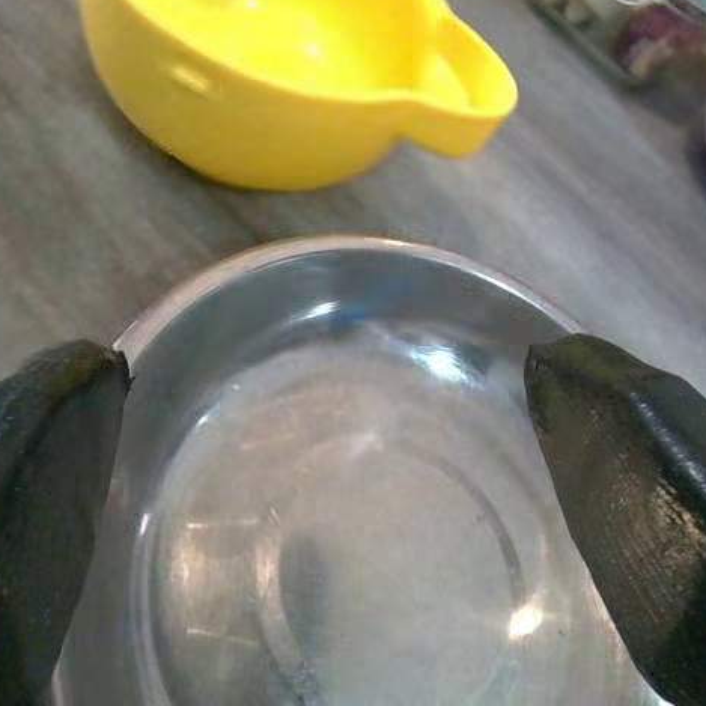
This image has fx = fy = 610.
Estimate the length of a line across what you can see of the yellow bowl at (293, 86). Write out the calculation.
Real size: about 11.2 cm
Endpoints: (107, 86), (515, 86)
Apparent size = 515 - 107 = 408 px
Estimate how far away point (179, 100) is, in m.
0.15
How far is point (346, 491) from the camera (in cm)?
15.0
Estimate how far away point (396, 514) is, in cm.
15.0
